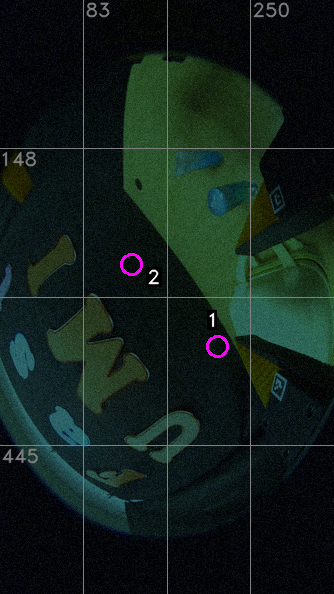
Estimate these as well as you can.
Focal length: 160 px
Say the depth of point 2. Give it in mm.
601 mm
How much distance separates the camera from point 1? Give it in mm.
670 mm
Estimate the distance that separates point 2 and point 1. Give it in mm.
544 mm
